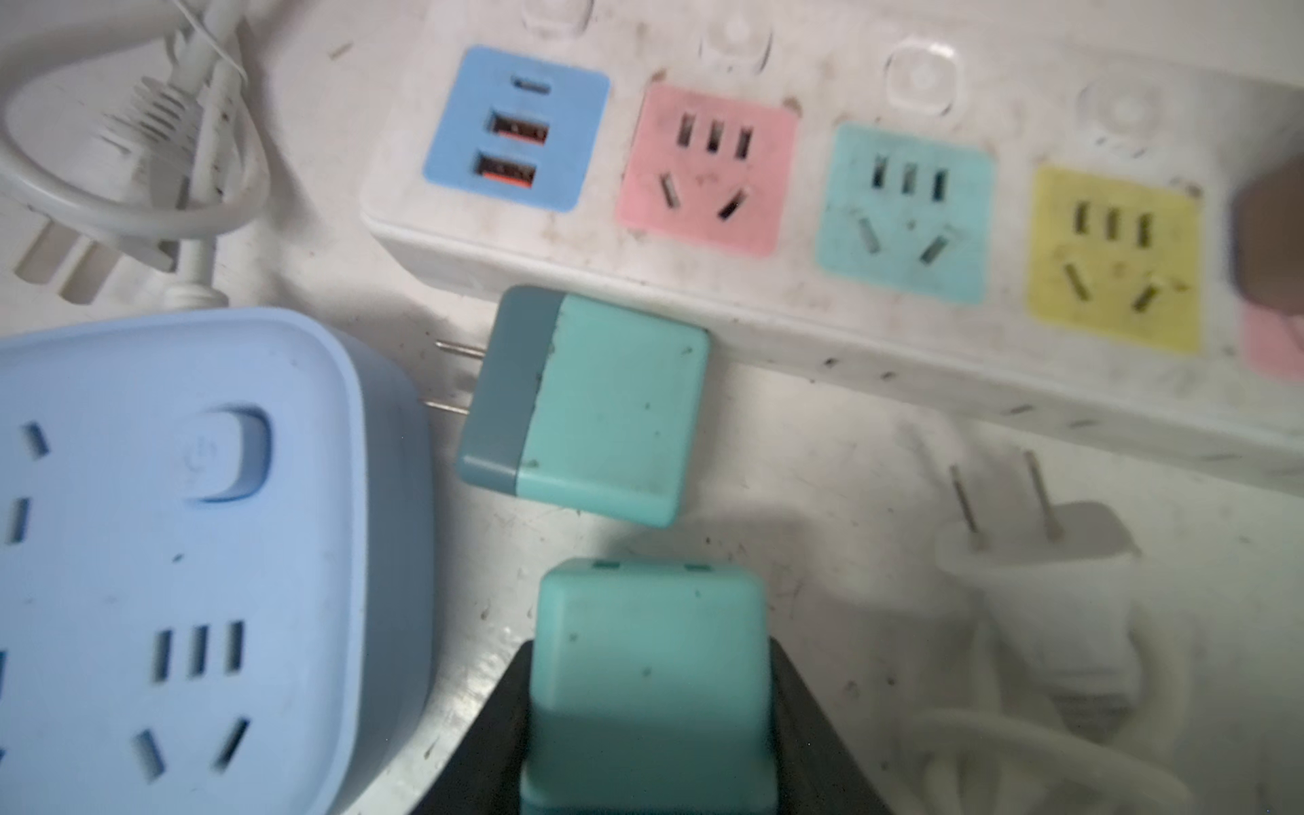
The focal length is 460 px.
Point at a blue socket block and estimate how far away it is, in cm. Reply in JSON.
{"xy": [523, 111], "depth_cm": 10.0}
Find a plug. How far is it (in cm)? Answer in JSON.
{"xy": [581, 414], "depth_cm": 9.1}
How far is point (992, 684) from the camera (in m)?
0.097
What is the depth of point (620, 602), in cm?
7.6
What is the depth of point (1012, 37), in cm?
10.3
